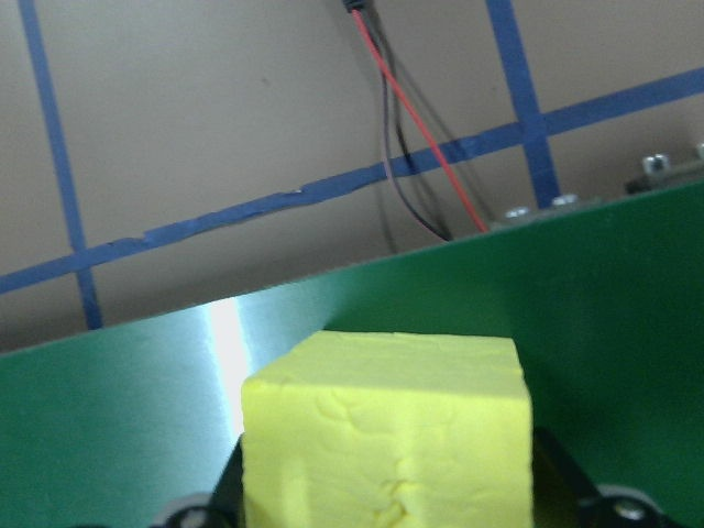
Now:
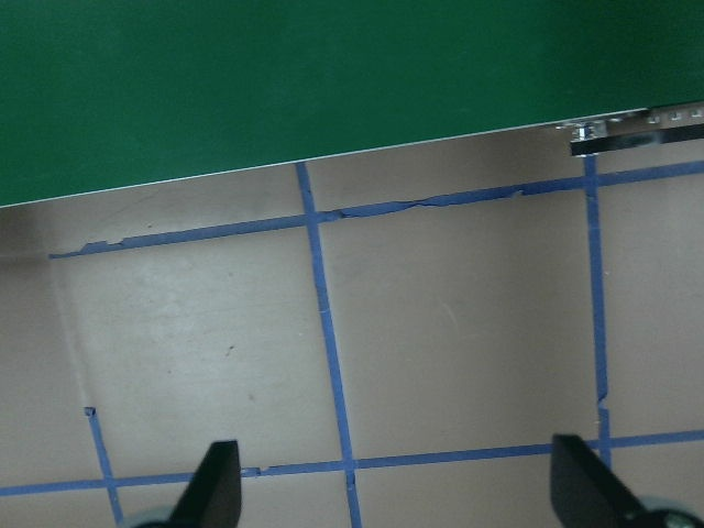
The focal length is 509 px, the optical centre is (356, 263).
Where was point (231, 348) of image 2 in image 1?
out of view
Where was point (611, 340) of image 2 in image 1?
out of view
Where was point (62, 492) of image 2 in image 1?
out of view
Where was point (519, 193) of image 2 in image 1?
out of view
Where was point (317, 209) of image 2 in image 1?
out of view
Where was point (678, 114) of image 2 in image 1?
out of view
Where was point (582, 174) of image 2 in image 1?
out of view
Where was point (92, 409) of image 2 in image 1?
out of view
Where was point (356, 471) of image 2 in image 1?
out of view
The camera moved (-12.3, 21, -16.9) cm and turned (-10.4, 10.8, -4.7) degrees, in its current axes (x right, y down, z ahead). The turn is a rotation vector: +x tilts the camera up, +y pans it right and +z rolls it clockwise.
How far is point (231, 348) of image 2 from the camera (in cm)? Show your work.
In image 1: out of view, so can't triangulate
Depth ≈ 48.1 cm
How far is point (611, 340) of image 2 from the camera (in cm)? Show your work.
In image 1: out of view, so can't triangulate
Depth ≈ 45.3 cm
